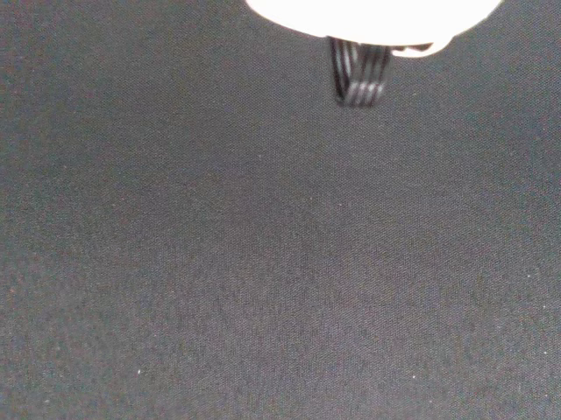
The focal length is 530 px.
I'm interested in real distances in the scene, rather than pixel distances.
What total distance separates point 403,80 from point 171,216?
0.110 metres

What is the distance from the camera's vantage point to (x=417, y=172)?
0.218m

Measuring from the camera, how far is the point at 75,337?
22.6 centimetres

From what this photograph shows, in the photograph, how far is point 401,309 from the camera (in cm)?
22.2

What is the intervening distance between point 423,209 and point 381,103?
0.047m

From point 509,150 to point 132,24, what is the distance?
16.0cm

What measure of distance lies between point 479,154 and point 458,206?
0.022 m

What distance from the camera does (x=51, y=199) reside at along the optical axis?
8.78 inches

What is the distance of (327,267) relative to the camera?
8.73 inches

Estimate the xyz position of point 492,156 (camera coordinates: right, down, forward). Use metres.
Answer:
(0.084, -0.022, 0.217)

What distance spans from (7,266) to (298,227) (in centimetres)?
12.2

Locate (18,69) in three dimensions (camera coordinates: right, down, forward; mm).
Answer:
(-107, -58, 220)

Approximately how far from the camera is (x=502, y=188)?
0.716 feet

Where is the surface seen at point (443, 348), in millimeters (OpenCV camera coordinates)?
(66, 57, 223)

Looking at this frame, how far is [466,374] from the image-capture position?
0.223 meters

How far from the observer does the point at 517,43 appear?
21.4 centimetres

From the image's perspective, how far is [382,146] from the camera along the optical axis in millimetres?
218

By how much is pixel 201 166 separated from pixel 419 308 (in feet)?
0.353
